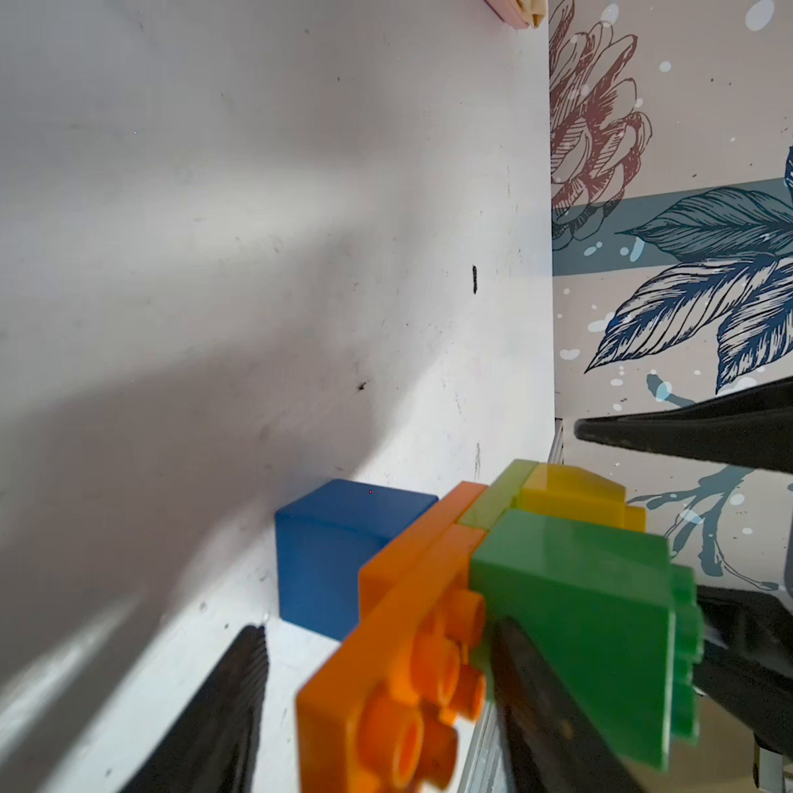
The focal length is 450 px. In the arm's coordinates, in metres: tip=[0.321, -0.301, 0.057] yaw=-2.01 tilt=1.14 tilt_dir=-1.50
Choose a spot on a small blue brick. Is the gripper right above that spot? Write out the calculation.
Small blue brick: pixel (336, 527)
Spot straight below the gripper: (376, 639)
Gap right in the image ≈ 0.017 m, after correcting for the viewing angle (in raw pixels, the point is left of the landing spot)
Gap up in the image ≈ 0.015 m
Image right, in the arm's axes = (cos(yaw), sin(yaw)) = (cos(-2.01), sin(-2.01)) = (-0.425, -0.905)
Image up, in the arm's axes = (-sin(yaw), cos(yaw)) = (0.905, -0.425)
Move = gap right × image right + gap up × image up = 0.017 × (-0.425, -0.905) + 0.015 × (0.905, -0.425) = (0.006, -0.022) m
Target = tip + move = (0.321, -0.301) + (0.006, -0.022) = (0.327, -0.323) m
Distance to move = √(0.006² + (-0.022)²) = 0.023 m
Lined up (within 0.02 m)? 0.023 ≥ 0.02, so no
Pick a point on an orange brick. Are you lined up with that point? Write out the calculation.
Orange brick: pixel (398, 557)
Spot straight below the gripper: (376, 639)
Gap right in the image ≈ 0.004 m
Gap up in the image ≈ 0.016 m
Image right, in the arm's axes = (cos(yaw), sin(yaw)) = (cos(-2.01), sin(-2.01)) = (-0.425, -0.905)
Image up, in the arm's axes = (-sin(yaw), cos(yaw)) = (0.905, -0.425)
Move = gap right × image right + gap up × image up = 0.004 × (-0.425, -0.905) + 0.016 × (0.905, -0.425) = (0.013, -0.010) m
Target = tip + move = (0.321, -0.301) + (0.013, -0.010) = (0.334, -0.311) m
Distance to move = √(0.013² + (-0.010)²) = 0.016 m
Lined up (within 0.02 m)? 0.016 < 0.02, so yes
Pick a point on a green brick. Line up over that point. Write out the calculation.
Green brick: pixel (591, 587)
Spot straight below the gripper: (376, 639)
Gap right in the image ≈ 0.008 m
Gap up in the image ≈ 0.015 m
Image right, in the arm's axes = (cos(yaw), sin(yaw)) = (cos(-2.01), sin(-2.01)) = (-0.425, -0.905)
Image up, in the arm's axes = (-sin(yaw), cos(yaw)) = (0.905, -0.425)
Move = gap right × image right + gap up × image up = 0.008 × (-0.425, -0.905) + 0.015 × (0.905, -0.425) = (0.010, -0.014) m
Target = tip + move = (0.321, -0.301) + (0.010, -0.014) = (0.331, -0.315) m
Distance to move = √(0.010² + (-0.014)²) = 0.017 m
Lined up before moving (within 0.02 m)? 0.017 < 0.02, so yes
